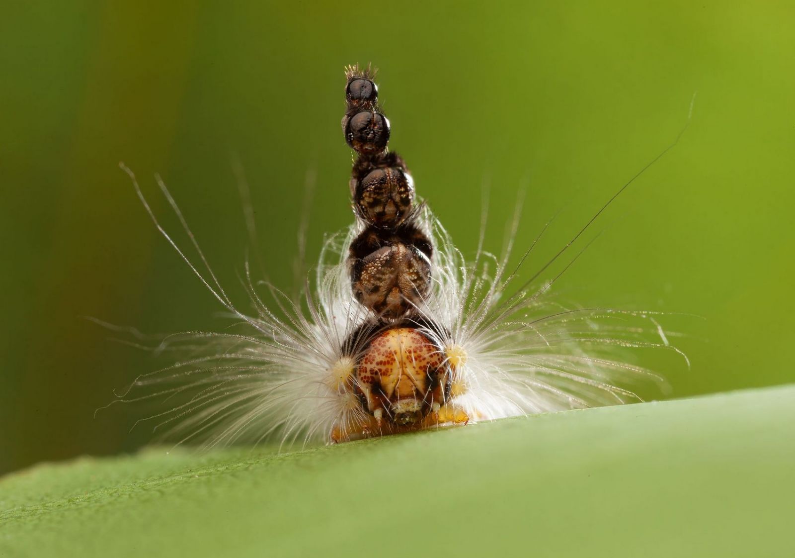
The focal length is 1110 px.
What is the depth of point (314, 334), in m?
0.032
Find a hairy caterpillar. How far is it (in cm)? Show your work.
Pixel: (391, 328)
Opposite edges: (161, 348), (650, 313)
Apparent size = sqrt((650 - 161)^2 + (348 - 313)^2) = 490 px
Actual size ≈ 1.4 cm
Depth = focal length * actual size / apparent size = 1110 * 1.4 / 490 = 3.2 cm
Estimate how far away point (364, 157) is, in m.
0.031
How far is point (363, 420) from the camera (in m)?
0.030
